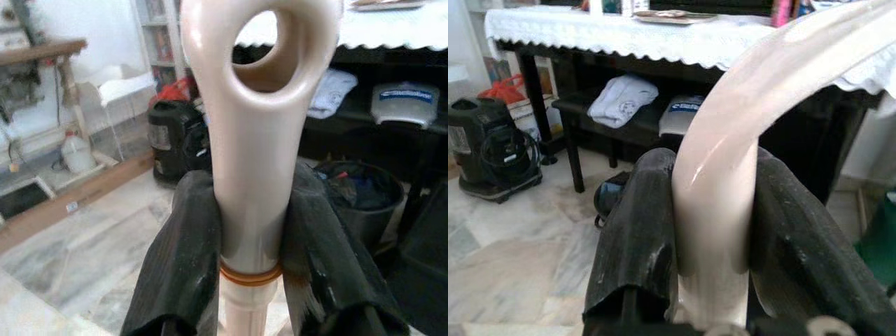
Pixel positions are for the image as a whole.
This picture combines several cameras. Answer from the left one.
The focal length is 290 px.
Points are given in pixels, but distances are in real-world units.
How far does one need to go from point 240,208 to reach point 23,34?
5.056 ft

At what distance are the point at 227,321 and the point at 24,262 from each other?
129.7cm

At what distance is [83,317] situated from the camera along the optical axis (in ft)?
2.94

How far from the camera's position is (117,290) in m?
0.96

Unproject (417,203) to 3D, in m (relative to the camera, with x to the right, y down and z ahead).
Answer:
(0.634, 0.126, 0.949)

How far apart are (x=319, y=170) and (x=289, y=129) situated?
3.158 ft

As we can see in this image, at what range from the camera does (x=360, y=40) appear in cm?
88.4

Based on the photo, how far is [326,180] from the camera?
3.065ft

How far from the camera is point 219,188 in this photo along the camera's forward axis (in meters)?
0.07

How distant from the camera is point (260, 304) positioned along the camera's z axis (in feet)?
0.36

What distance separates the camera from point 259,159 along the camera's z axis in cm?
6.5

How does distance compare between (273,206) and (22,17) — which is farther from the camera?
(22,17)

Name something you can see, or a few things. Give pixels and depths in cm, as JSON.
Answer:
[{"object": "cream broom handle", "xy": [253, 175], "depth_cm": 6.8}]

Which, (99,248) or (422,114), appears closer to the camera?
(422,114)

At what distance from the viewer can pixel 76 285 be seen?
994 mm

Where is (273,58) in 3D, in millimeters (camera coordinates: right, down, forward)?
(11, -26, 69)

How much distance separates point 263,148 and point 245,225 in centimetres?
2.3

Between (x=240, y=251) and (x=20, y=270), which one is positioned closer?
(x=240, y=251)
